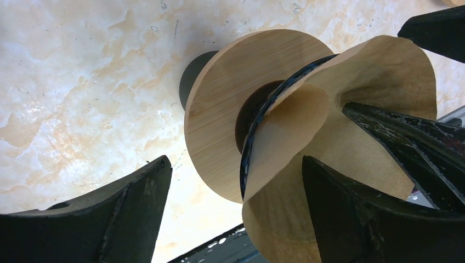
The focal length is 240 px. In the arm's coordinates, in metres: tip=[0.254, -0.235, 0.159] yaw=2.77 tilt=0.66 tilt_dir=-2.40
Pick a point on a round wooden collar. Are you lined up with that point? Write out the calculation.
Round wooden collar: pixel (268, 54)
Where the gripper would land if it went straight down: (233, 159)
Gap right in the image ≈ 0.021 m
Gap up in the image ≈ 0.065 m
Image right, in the arm's axes = (cos(yaw), sin(yaw)) = (cos(2.77), sin(2.77)) = (-0.932, 0.363)
Image up, in the arm's axes = (-sin(yaw), cos(yaw)) = (-0.363, -0.932)
Move = gap right × image right + gap up × image up = 0.021 × (-0.932, 0.363) + 0.065 × (-0.363, -0.932) = (-0.043, -0.053) m
Target = tip + move = (0.254, -0.235) + (-0.043, -0.053) = (0.211, -0.288) m
Length of the move = √((-0.043)² + (-0.053)²) = 0.068 m
Lined up (within 0.02 m)? 0.068 ≥ 0.02, so no
